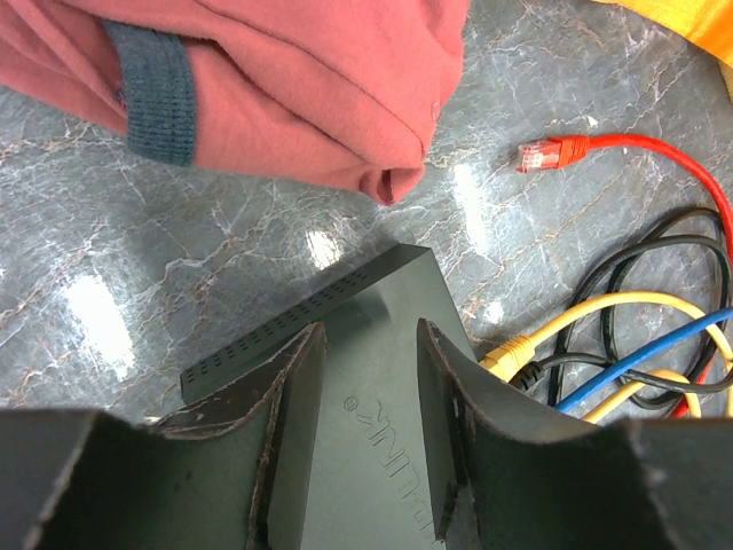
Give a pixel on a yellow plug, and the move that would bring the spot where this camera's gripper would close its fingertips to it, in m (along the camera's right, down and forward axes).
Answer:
(515, 350), offset (0.067, 0.015, 0.057)

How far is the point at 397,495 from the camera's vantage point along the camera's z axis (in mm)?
177

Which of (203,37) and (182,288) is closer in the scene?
(203,37)

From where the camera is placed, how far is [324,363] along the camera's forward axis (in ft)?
0.487

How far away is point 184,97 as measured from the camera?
116 mm

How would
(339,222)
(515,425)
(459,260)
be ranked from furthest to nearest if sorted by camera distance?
(459,260), (339,222), (515,425)

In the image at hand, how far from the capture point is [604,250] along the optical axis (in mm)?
242

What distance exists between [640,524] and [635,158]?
0.843 feet

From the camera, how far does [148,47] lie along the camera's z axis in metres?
0.117

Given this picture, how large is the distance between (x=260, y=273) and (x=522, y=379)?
130 millimetres

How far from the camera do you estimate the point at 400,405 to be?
0.172 meters

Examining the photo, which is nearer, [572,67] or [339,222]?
[339,222]

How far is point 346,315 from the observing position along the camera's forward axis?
0.157 metres

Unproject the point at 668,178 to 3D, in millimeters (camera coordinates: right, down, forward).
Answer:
(170, -57, 255)

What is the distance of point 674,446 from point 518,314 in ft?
0.648

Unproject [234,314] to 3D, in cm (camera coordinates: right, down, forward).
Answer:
(-5.1, 1.4, 16.6)

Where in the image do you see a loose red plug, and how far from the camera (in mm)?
[550,152], 200 mm

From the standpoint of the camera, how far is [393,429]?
6.77 inches

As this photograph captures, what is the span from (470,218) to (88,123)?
149 millimetres
